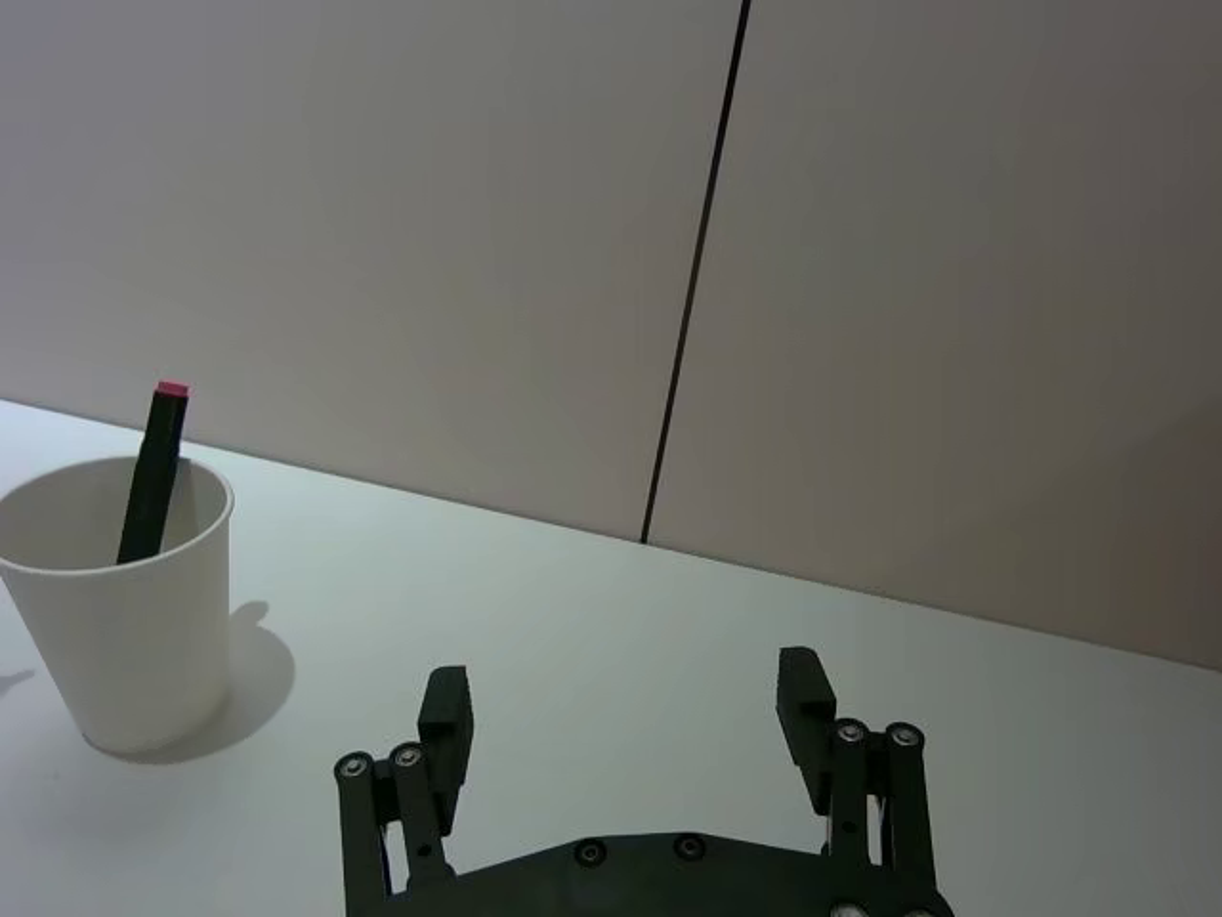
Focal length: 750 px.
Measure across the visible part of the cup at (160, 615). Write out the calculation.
True size ~ 13.2 cm
Edges: (81, 463), (213, 716)
Apparent size = sqrt((213 - 81)**2 + (716 - 463)**2) = 285 px
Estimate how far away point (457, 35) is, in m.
0.40
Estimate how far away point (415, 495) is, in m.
0.55
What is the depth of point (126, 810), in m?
0.32
